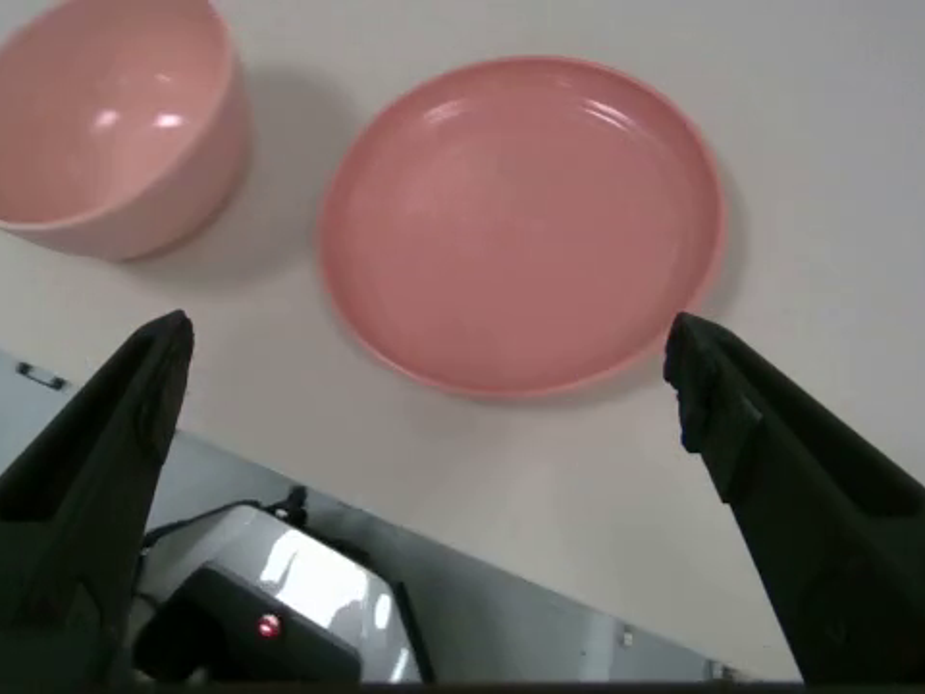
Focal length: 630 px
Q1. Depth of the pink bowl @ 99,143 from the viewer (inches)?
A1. 13.5

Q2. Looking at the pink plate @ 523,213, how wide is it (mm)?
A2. 167

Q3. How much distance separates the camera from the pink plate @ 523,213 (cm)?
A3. 28.6

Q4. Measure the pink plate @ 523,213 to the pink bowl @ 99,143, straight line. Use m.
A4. 0.234

